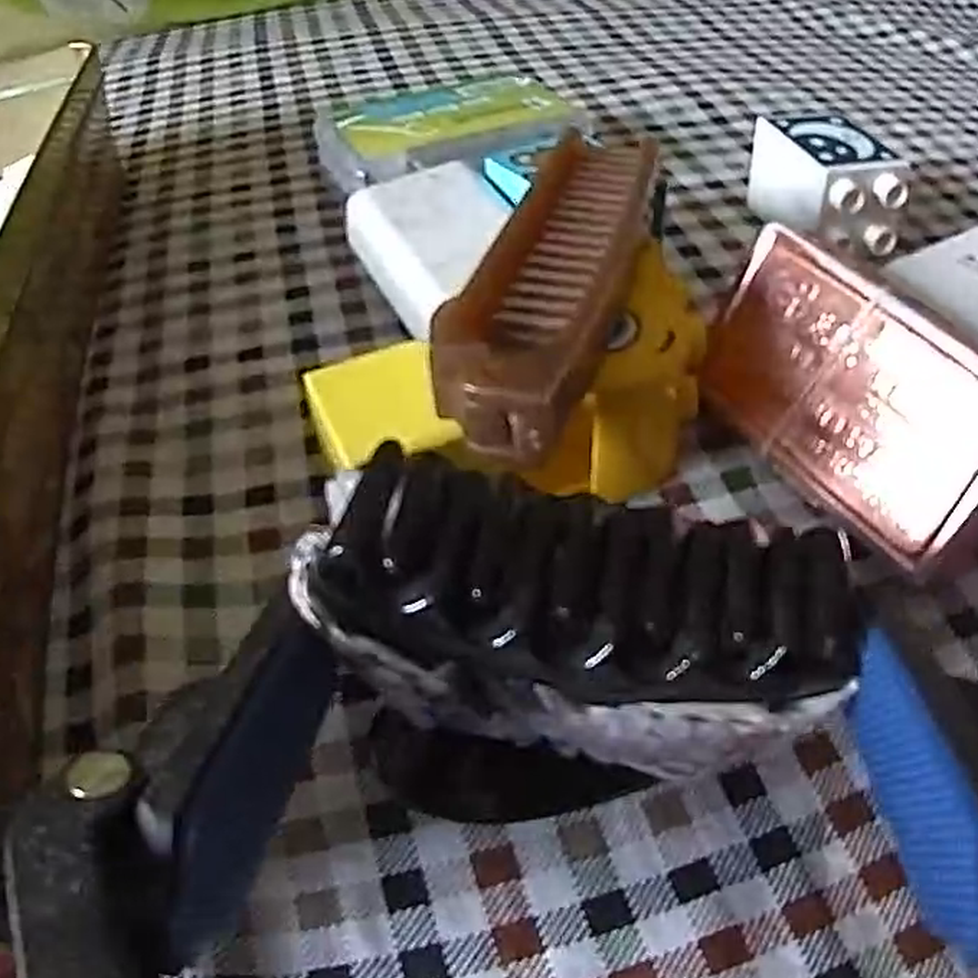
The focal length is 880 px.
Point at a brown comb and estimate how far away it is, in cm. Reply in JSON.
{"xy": [552, 295], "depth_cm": 15.3}
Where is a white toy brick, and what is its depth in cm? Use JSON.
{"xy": [826, 180], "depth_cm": 22.9}
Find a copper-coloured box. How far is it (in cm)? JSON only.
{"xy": [876, 382], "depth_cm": 15.9}
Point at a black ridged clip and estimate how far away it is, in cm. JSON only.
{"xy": [595, 598], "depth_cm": 10.4}
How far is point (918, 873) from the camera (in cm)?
7.7
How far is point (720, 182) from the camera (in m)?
0.28
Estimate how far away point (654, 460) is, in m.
0.17
